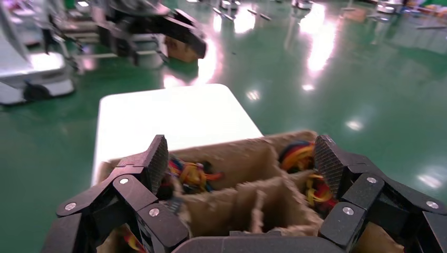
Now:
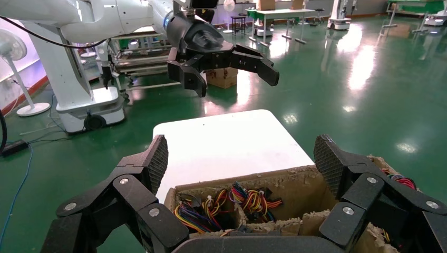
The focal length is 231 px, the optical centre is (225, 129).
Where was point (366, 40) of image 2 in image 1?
[327, 22]
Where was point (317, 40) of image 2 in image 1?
[281, 17]
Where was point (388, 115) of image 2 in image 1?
[339, 94]
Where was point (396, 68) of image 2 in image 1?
[350, 50]
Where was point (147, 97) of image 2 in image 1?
[101, 67]
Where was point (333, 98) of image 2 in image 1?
[292, 76]
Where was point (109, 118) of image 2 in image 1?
[54, 89]
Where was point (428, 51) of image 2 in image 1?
[379, 37]
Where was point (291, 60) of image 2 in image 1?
[255, 36]
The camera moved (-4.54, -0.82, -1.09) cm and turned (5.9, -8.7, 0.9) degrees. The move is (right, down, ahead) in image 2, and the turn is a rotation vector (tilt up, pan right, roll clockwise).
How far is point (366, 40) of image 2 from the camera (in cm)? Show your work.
Same point in image 1: (327, 22)
Lens distortion: small
Corrected for the turn = (327, 22) rotated by (-5.9, 8.7, -0.9) degrees = (365, 40)
Shift in x = 365 - 366 = -1 px, too small to triangulate
Depth ≈ 459.3 cm
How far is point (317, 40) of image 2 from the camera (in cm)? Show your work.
Same point in image 1: (281, 17)
Lens distortion: small
Corrected for the turn = (281, 17) rotated by (-5.9, 8.7, -0.9) degrees = (315, 39)
Shift in x = 315 - 317 = -2 px, too small to triangulate
Depth ≈ 474.2 cm
